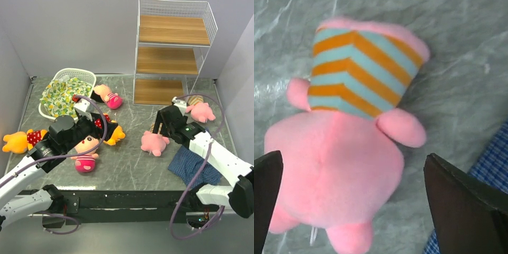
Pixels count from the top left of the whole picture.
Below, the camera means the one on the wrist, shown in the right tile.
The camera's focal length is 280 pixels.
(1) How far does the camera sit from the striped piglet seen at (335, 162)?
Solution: 20.1 centimeters.
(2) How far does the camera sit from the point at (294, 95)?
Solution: 24.7 centimeters.
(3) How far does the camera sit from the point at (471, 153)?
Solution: 27.7 centimeters.
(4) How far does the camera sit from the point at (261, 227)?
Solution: 11.7 centimeters.
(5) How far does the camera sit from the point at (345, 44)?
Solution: 20.5 centimeters.
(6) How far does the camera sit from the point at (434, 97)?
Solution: 27.4 centimeters.
